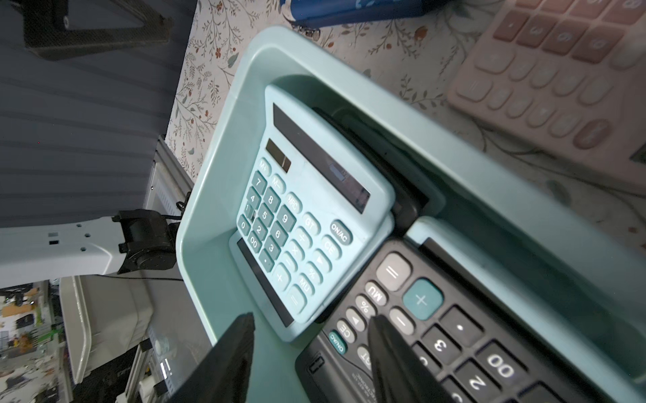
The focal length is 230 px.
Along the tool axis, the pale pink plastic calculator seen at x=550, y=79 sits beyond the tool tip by 11.5 cm.
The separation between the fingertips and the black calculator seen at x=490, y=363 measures 9.2 cm.
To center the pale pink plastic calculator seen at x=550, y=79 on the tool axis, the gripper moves 16.5 cm to the right and 8.6 cm up.
